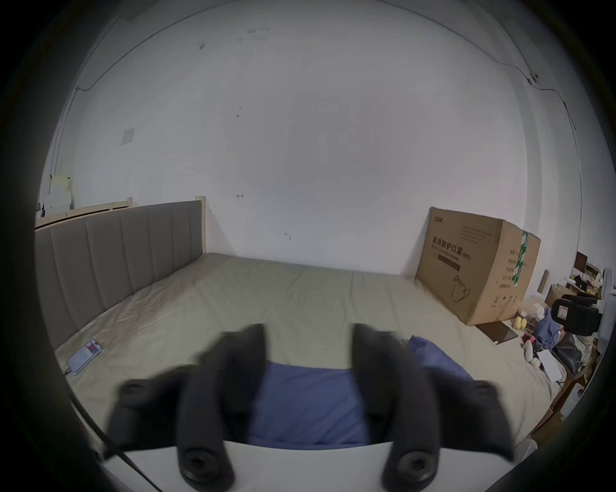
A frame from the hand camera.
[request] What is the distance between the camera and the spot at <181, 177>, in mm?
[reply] 1035 mm.
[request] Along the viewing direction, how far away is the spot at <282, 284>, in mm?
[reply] 846 mm.
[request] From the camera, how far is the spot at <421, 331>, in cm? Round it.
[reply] 56 cm.
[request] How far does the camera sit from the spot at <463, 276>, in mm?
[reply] 675 mm.
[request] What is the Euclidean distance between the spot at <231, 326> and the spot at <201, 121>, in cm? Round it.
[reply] 131 cm.
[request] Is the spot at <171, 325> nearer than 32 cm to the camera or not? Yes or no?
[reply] No.
